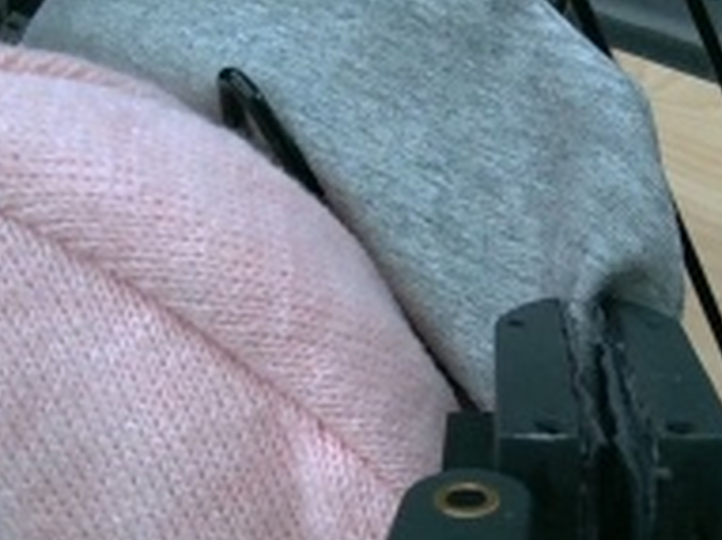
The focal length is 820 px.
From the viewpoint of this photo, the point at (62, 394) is 10 centimetres away.
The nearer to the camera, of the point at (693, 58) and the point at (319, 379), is the point at (319, 379).
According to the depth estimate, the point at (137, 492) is 10 centimetres from the camera.
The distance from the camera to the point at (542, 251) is 10 centimetres.
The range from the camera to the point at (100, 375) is 10 centimetres.
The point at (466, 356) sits 10 centimetres from the camera.
